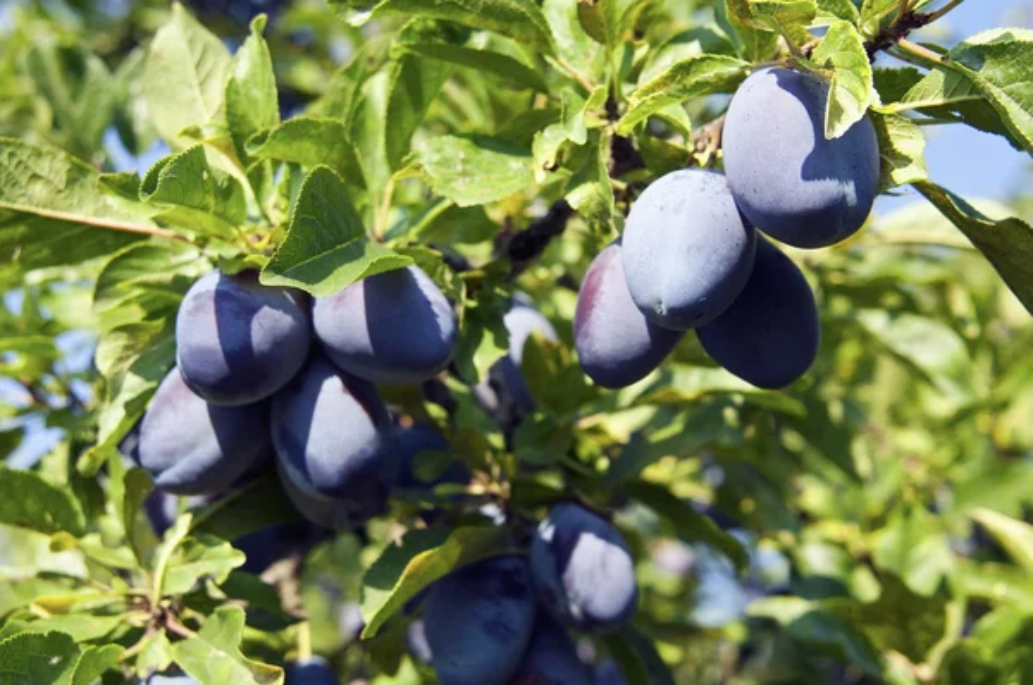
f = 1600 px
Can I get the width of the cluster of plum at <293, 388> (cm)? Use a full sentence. Edge to edge, the cluster of plum at <293, 388> spans 9.0 cm.
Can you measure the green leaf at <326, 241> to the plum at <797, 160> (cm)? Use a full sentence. Between the green leaf at <326, 241> and the plum at <797, 160>, the distance is 11.7 cm.
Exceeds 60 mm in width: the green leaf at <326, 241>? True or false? false
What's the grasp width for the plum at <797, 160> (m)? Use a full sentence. To fit around the plum at <797, 160>, the fingers should spread 0.035 m.
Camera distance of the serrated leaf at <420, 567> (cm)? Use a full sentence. The serrated leaf at <420, 567> is at a depth of 42.4 cm.
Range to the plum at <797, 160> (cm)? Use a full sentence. The distance between the lens and the plum at <797, 160> is 35.7 cm.
